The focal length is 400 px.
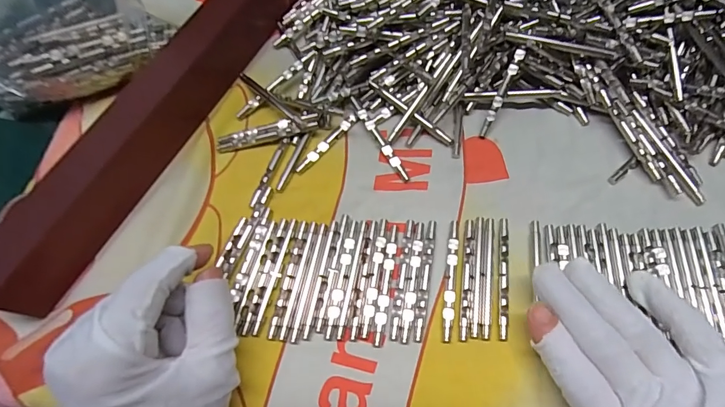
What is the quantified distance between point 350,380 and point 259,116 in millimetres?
182

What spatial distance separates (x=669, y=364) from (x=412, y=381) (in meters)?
0.118

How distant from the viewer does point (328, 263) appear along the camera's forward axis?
9.01 inches

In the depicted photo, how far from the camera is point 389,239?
23.2 centimetres

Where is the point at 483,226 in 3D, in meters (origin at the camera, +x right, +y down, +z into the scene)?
(0.072, 0.013, 0.230)

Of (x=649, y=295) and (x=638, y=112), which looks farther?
(x=638, y=112)

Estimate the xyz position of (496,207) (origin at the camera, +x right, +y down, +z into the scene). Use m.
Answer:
(0.081, 0.002, 0.235)

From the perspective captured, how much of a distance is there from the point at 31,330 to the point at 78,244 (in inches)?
2.11

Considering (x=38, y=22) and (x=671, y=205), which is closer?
(x=671, y=205)

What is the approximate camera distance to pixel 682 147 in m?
0.236

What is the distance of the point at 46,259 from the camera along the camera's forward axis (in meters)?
0.222

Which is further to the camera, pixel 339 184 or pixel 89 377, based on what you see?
pixel 339 184

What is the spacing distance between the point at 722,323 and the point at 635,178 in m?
0.090

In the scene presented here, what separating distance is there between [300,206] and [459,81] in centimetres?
12.8

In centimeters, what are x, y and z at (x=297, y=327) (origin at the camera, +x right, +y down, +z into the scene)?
(-3.4, 6.7, 21.7)

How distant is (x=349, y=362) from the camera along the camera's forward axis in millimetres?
209

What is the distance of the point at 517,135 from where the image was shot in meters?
0.254

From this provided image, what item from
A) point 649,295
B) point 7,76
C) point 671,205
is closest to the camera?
point 649,295

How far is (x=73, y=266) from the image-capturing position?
0.787ft

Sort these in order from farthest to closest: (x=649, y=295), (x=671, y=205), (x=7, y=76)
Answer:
(x=7, y=76)
(x=671, y=205)
(x=649, y=295)

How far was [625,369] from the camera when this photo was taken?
0.166 m

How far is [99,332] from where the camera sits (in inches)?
6.47

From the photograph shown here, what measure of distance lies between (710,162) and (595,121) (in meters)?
0.072
